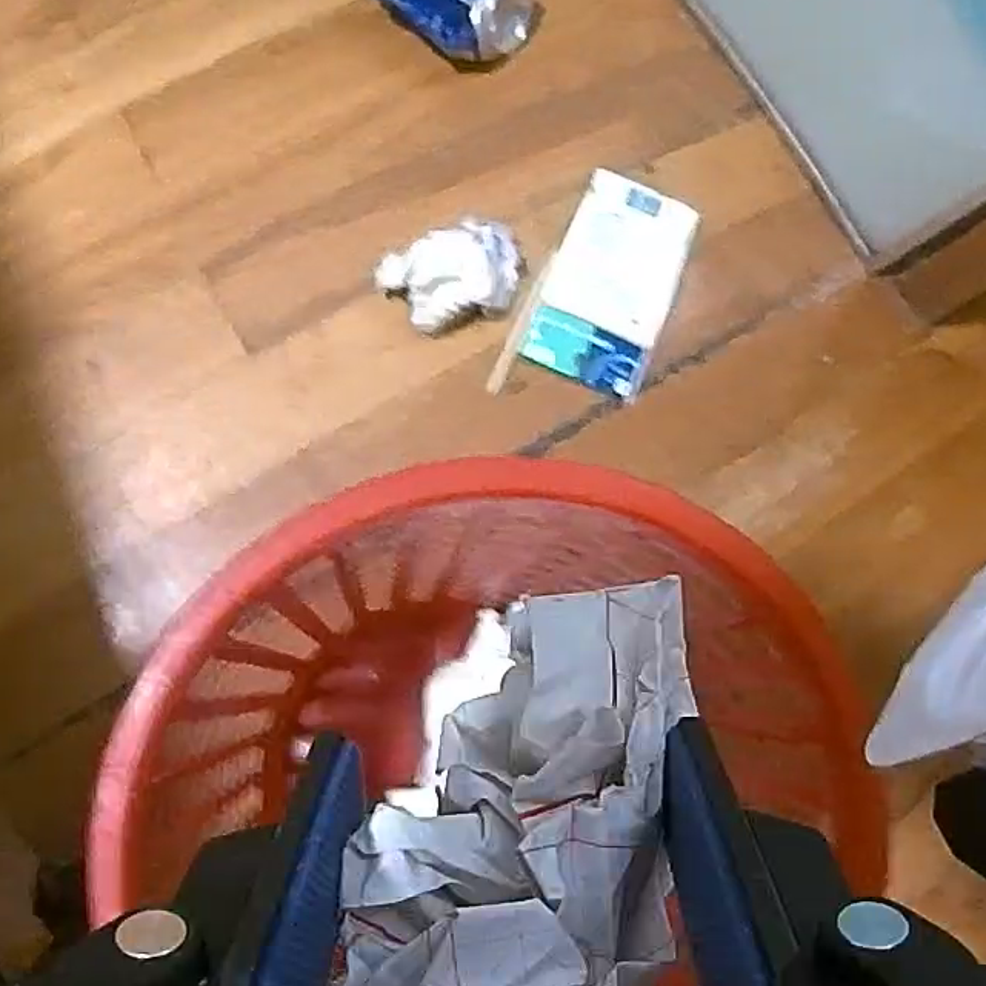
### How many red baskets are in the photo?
There is one red basket.

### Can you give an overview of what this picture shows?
A gripper with two dark blue-and-black jaws holds crumpled greyish paper over a red slatted basket. On the wooden floor beyond it lie a crumpled white wad, a white carton with teal and blue at one end, a thin stick and a shiny blue-and-silver item.

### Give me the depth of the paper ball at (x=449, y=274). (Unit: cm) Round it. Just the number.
54

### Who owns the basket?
The photo doesn't show who the basket belongs to, so I can't tell.

